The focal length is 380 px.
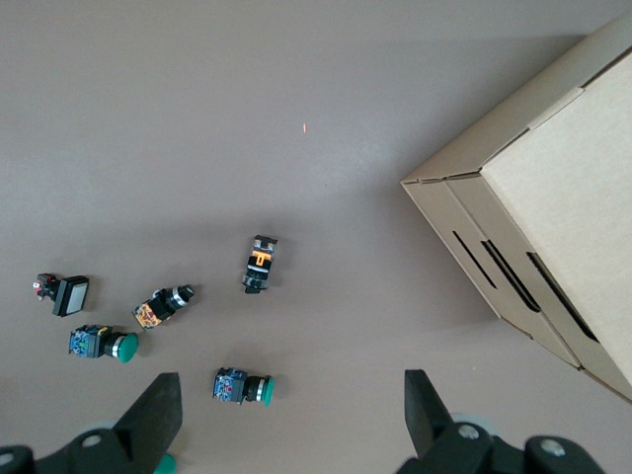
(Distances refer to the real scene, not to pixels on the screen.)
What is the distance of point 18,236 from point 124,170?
0.173m

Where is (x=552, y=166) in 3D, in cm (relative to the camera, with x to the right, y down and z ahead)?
(16.4, -5.1, 26.6)

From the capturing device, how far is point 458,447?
97mm

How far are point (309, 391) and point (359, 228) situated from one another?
9.63 inches

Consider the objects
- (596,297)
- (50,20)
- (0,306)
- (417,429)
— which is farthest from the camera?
(0,306)

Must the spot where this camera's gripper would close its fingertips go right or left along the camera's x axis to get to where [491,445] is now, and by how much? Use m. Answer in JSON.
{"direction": "right", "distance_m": 0.056}

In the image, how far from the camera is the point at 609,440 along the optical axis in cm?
56.5

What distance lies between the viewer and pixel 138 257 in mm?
520

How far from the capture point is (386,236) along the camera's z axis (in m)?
0.524

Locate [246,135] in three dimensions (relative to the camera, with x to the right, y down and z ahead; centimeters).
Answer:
(-9.5, -13.6, 50.5)

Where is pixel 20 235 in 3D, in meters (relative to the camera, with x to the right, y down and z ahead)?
(-0.404, -0.004, 0.513)

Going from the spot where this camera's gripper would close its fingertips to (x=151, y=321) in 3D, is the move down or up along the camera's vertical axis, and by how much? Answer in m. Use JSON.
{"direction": "down", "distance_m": 0.050}

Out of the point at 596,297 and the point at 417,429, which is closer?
the point at 417,429

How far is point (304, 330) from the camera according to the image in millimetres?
537

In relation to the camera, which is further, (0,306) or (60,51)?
(0,306)

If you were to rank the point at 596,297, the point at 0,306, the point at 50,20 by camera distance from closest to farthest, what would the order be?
1. the point at 596,297
2. the point at 50,20
3. the point at 0,306

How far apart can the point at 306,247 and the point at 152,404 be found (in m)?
0.404

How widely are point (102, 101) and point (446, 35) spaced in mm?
459

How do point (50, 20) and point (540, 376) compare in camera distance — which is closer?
point (50, 20)

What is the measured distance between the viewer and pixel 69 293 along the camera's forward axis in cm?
49.3

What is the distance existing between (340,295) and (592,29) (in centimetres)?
48.4

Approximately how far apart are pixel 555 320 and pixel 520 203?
0.476 feet

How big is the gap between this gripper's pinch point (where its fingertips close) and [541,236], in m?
0.210

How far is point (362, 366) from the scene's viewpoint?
1.788ft

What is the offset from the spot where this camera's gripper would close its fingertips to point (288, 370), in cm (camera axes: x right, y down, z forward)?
(-3.1, 12.9, 37.9)

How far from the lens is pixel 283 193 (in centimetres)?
51.5

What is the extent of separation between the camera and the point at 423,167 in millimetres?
481
